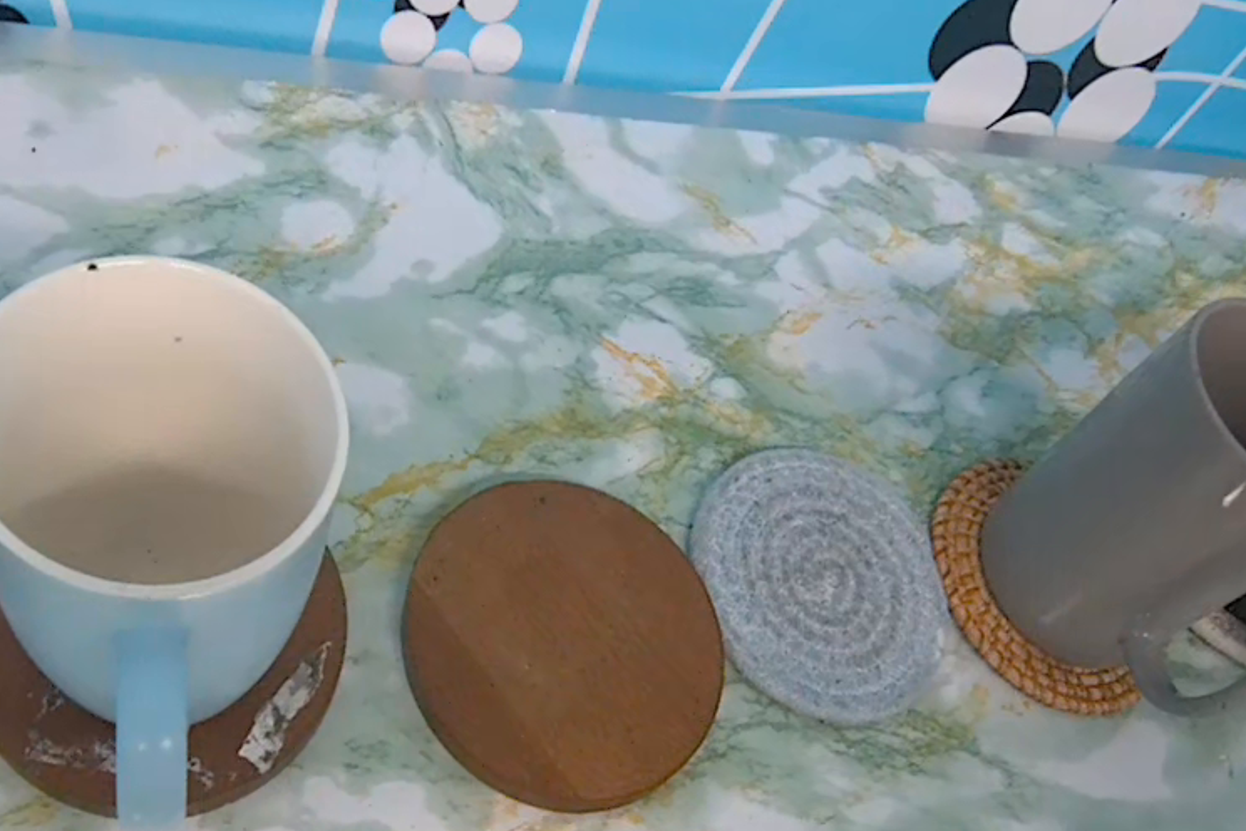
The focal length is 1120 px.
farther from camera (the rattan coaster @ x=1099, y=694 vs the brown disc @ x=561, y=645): rattan coaster
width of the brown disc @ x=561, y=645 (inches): 4
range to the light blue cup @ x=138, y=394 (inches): 11
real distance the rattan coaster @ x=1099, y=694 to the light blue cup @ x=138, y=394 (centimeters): 36
